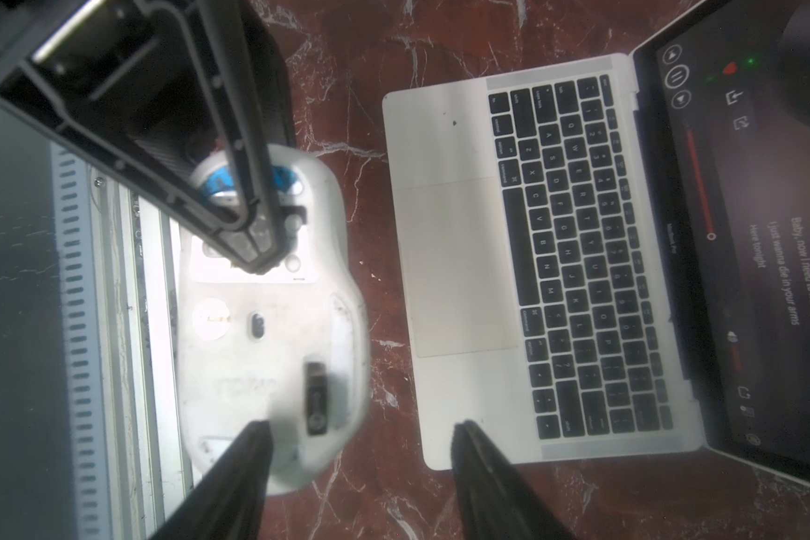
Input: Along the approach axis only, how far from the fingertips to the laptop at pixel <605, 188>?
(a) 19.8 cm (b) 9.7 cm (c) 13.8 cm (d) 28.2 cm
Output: (a) 19.8 cm
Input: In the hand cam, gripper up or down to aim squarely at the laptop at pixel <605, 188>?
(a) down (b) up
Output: (b) up
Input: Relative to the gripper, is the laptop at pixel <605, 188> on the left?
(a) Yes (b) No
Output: (b) No
